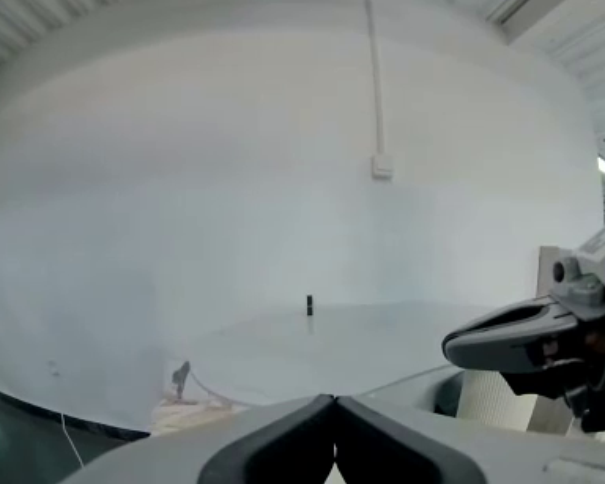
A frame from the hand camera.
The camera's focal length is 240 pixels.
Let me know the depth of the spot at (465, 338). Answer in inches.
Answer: Its depth is about 5.5in.
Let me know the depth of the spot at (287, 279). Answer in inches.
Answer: Its depth is about 37.1in.
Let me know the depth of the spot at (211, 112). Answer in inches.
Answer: Its depth is about 38.5in.
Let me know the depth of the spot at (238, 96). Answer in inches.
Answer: Its depth is about 38.8in.
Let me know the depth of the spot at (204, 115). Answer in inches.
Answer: Its depth is about 38.4in.
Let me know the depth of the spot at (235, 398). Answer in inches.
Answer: Its depth is about 12.8in.
